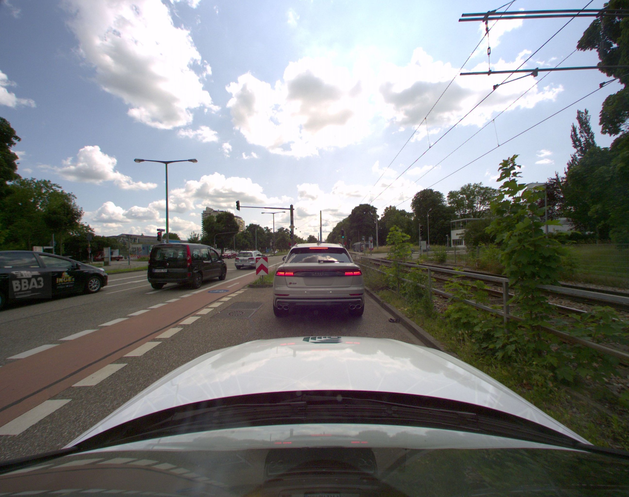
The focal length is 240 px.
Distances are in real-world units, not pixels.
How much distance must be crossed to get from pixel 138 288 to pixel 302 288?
8.54 metres

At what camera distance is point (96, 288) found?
28.3 ft

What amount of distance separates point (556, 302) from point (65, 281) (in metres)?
14.1

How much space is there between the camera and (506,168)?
2.96 metres

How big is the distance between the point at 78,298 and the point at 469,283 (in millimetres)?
10947

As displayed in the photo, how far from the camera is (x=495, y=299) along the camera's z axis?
6565mm

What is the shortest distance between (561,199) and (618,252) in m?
13.4

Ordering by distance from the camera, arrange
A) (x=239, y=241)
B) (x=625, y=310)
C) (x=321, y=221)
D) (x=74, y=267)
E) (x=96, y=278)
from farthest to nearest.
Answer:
(x=239, y=241)
(x=321, y=221)
(x=96, y=278)
(x=74, y=267)
(x=625, y=310)

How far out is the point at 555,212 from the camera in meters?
22.3

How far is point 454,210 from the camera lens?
6660cm

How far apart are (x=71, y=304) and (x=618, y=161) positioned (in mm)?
19938

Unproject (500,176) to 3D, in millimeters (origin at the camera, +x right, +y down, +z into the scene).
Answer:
(2341, -896, 3042)

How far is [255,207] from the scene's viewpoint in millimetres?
22576

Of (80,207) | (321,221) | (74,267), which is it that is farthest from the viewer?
(321,221)

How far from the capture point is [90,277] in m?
8.40

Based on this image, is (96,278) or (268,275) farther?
(268,275)

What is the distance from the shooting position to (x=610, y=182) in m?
10.9

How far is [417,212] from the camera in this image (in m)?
73.0

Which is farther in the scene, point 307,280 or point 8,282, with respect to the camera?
point 8,282

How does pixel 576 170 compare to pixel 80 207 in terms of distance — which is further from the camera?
pixel 80 207

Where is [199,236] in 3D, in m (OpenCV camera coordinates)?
(-32.49, -2.94, 63.85)

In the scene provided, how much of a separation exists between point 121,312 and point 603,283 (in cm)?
1497

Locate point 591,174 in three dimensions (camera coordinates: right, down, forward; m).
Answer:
(12.06, -3.16, 10.39)
